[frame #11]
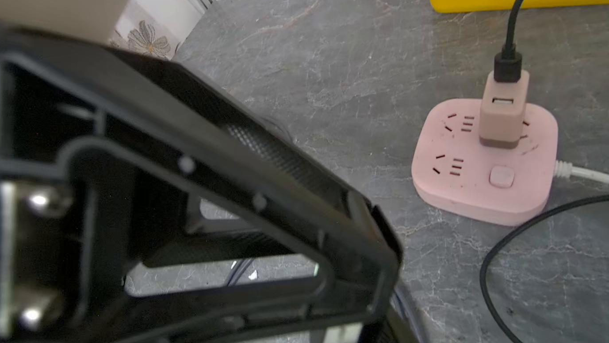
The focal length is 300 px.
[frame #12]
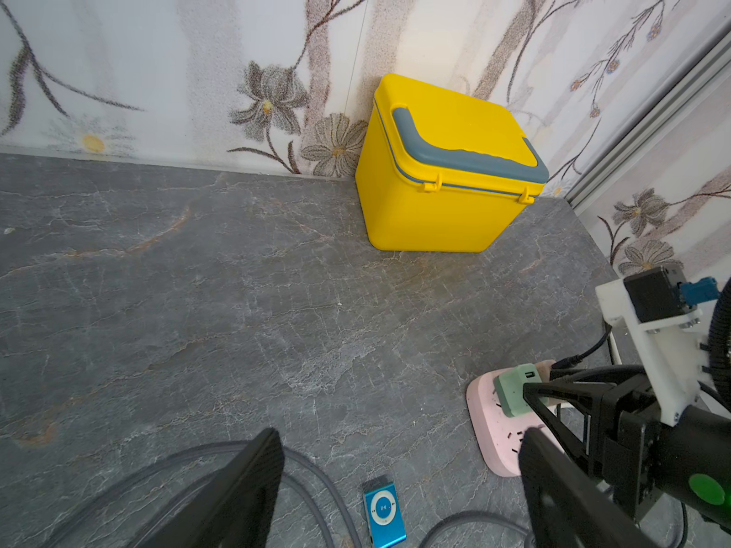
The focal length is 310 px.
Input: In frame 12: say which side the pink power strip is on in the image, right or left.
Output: Right.
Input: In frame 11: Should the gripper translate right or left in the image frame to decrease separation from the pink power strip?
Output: Right.
